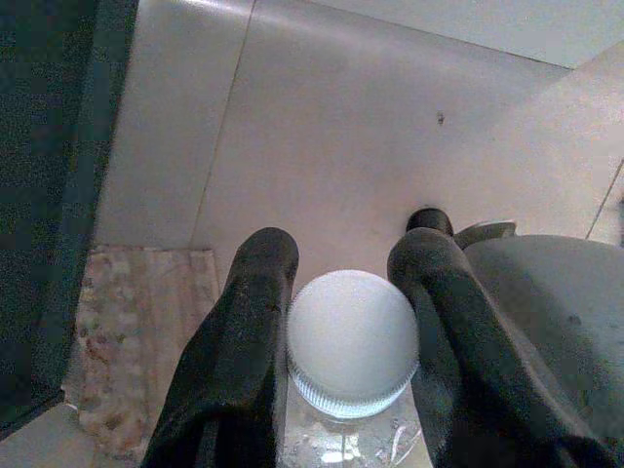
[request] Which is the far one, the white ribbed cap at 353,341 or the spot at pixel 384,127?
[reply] The spot at pixel 384,127
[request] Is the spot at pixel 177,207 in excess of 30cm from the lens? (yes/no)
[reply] Yes
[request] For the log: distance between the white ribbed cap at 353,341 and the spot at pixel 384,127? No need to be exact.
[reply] ~57cm
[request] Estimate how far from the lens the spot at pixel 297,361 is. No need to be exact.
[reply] ~8cm
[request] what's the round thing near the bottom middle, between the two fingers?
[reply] a bottle cap
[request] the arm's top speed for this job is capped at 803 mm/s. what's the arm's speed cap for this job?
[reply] the arm's speed is capped at 803 mm/s.
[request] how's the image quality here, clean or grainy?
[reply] a bit grainy
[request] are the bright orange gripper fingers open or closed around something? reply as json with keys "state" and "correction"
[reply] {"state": "around something", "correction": "the gripper fingers are black, not bright orange"}
